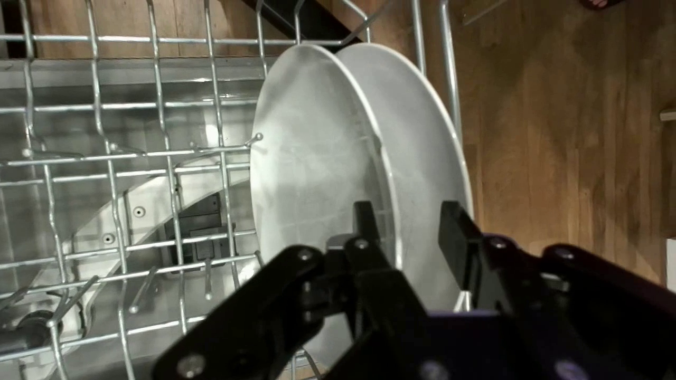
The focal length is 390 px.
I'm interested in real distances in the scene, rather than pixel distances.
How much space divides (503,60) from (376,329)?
3.685 feet

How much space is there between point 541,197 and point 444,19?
1057mm

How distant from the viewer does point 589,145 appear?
1.154m

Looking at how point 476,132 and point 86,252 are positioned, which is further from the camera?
point 476,132

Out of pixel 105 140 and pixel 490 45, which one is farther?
pixel 490 45

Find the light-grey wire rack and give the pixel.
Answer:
(121, 39)

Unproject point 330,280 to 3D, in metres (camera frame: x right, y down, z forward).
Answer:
(-0.003, 0.027, 0.117)

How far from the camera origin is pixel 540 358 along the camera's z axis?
72 mm

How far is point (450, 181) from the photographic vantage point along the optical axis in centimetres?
18.1

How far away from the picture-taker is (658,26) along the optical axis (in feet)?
3.940

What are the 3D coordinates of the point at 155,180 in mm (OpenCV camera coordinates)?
(-159, -9, 332)

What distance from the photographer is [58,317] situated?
0.871ft

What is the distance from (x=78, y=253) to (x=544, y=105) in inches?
45.35

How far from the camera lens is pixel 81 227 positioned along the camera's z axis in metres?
0.313

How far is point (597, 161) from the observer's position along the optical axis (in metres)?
1.168

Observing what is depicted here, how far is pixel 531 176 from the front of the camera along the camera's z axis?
1.101 m

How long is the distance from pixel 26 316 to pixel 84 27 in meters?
0.683
